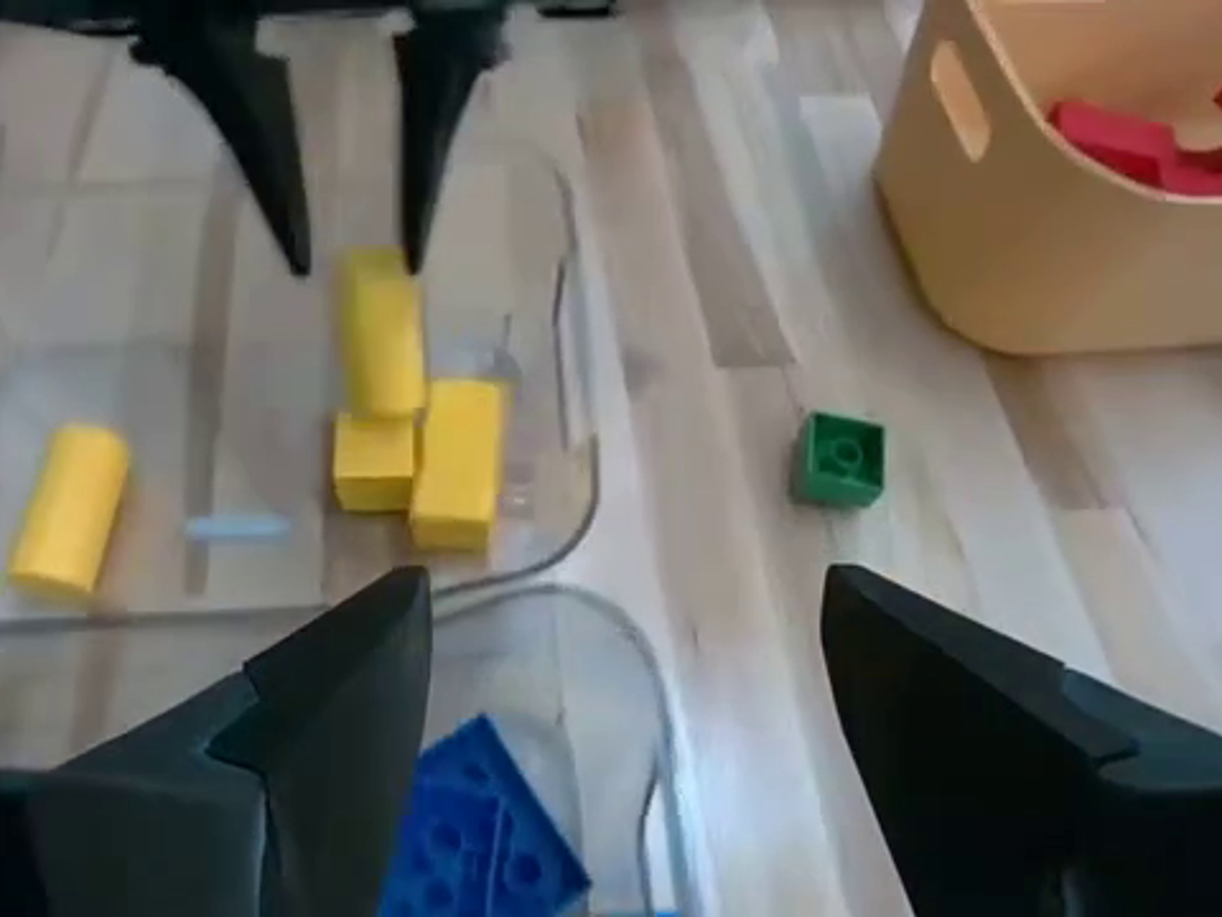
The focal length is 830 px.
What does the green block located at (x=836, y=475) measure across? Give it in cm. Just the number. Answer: 3.7
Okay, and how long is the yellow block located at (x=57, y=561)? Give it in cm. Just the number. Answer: 6.6
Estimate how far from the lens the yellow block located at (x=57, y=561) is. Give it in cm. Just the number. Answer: 29.2
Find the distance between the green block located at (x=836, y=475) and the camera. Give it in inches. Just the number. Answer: 13.2
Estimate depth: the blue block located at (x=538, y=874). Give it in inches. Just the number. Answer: 9.4
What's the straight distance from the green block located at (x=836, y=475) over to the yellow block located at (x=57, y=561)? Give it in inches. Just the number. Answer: 11.7
